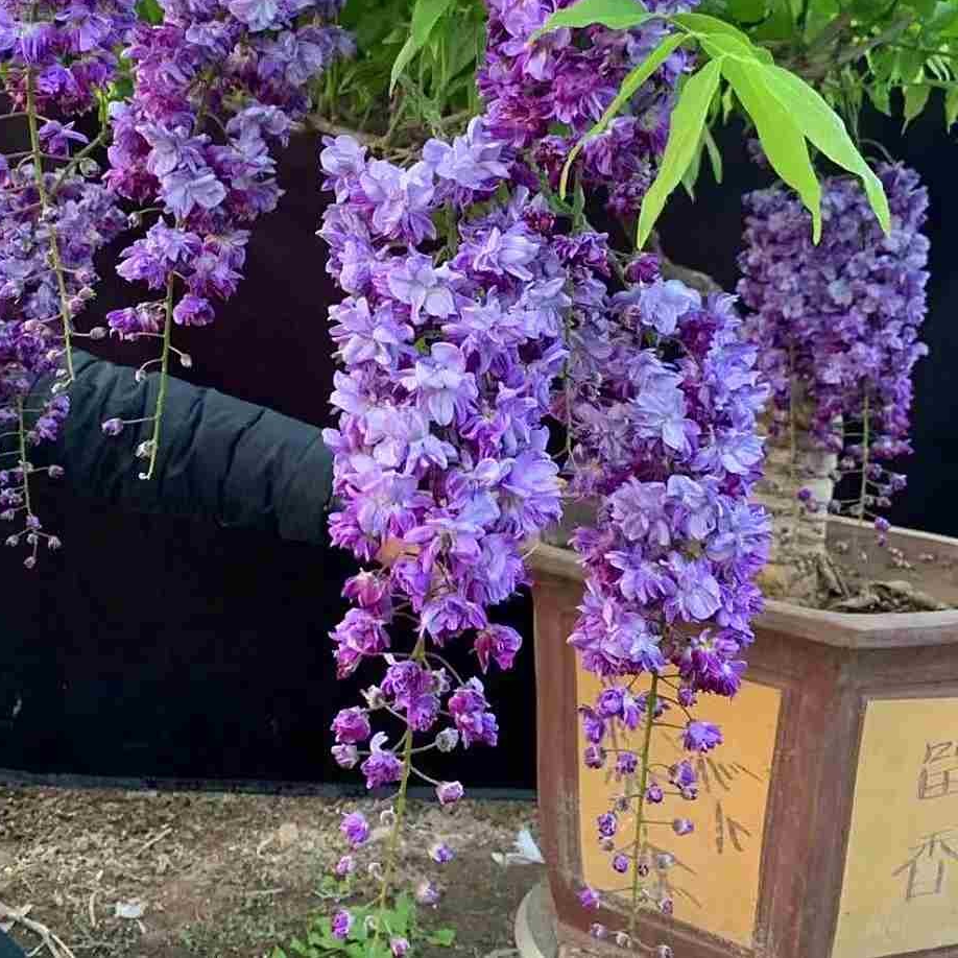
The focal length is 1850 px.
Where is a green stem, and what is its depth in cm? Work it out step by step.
Location: (52, 231)
Endpoints: (27, 75), (74, 376)
Size in the image = sqrt((74 - 27)**2 + (376 - 75)**2) = 305 px
Physical size ~ 16.0 cm
Depth = focal length * physical size / size in the image = 1850 * 16.0 / 305 = 97.0 cm
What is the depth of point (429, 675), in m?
0.85
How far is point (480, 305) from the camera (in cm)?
82.4
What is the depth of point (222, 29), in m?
0.95
